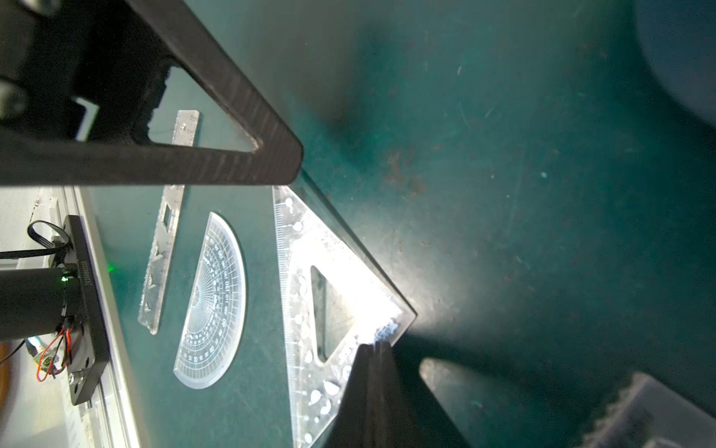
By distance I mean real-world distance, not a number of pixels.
The estimated distance from the spot at 426,186 to the spot at 633,423 is 9 cm.
Comparing the spot at 426,186 with the spot at 586,214, the object at greater depth is the spot at 426,186.
In terms of distance to the camera, between the spot at 261,374 and the spot at 650,79 the larger belongs to the spot at 261,374.
From where the picture was taken, the spot at 633,423 is about 7 cm away.
The z-distance from the camera to the spot at 468,89 is 10 cm.
